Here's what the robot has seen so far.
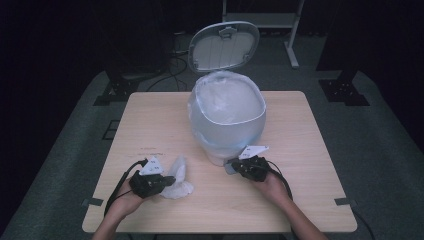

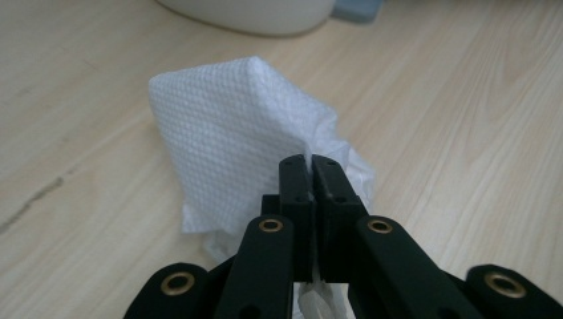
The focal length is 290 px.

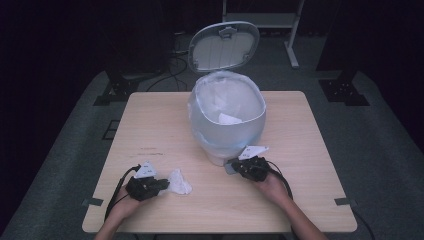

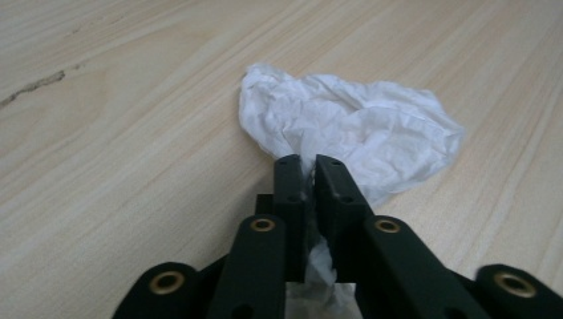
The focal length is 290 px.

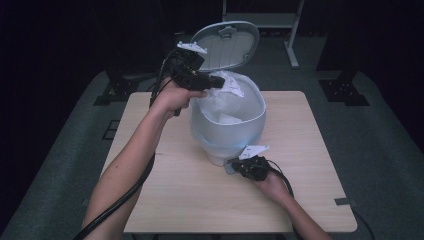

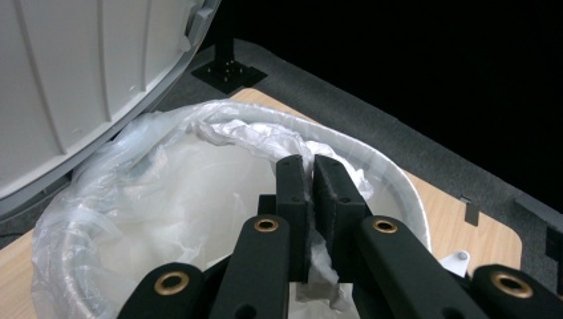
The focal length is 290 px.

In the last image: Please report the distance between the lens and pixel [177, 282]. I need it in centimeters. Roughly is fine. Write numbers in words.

six centimetres

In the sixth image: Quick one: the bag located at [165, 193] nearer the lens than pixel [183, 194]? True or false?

true

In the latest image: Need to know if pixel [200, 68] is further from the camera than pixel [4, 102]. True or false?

true

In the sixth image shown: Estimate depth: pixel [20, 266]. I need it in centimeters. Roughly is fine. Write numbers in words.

thirty-six centimetres

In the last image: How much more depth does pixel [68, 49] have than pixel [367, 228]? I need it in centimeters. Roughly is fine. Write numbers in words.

five centimetres

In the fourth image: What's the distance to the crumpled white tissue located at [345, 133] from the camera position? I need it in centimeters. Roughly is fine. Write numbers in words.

eleven centimetres

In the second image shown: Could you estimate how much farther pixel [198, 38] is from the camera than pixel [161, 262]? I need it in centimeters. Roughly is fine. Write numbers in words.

eight centimetres

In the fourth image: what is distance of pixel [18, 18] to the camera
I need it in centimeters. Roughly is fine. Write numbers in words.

fifteen centimetres

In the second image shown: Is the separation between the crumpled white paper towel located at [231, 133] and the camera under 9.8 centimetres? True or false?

false

